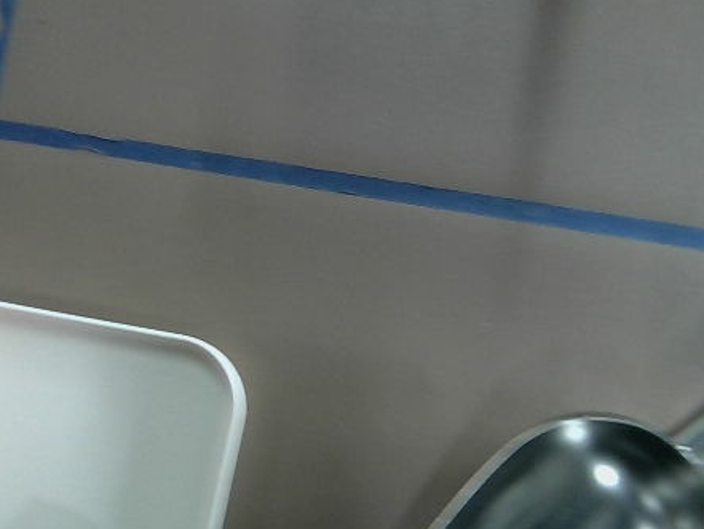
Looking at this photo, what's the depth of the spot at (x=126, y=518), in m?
0.350 m

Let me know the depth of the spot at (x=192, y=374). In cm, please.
35.3 cm

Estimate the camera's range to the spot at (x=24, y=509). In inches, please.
13.8 in

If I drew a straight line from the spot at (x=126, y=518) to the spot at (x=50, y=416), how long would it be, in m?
0.063 m

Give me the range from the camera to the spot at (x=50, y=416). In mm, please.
354 mm

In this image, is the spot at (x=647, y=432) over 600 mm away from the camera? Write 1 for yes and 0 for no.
0

